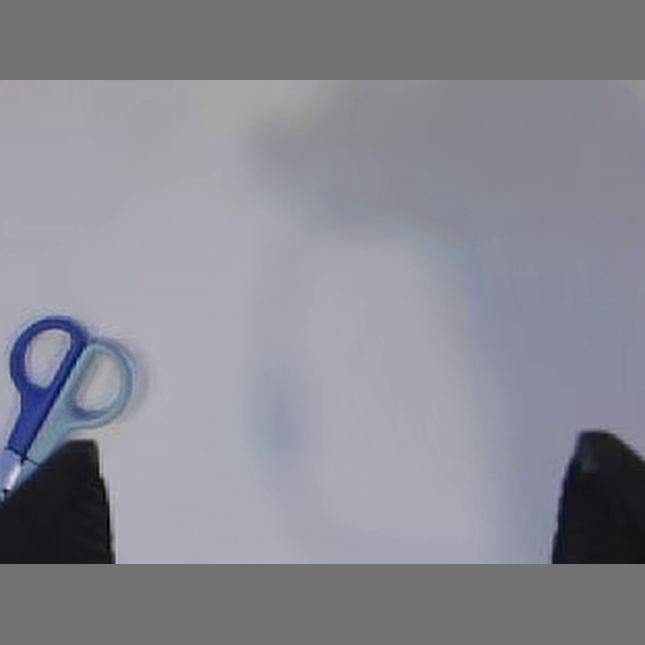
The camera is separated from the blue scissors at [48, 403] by 0.412m.
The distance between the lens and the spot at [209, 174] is 0.418m.
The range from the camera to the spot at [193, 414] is 0.411m.
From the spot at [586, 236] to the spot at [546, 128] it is 0.046m.
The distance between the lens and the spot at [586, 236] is 0.398m.
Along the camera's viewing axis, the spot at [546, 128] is 0.403m out.
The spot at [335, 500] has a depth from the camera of 0.403m.
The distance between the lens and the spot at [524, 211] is 0.402m.
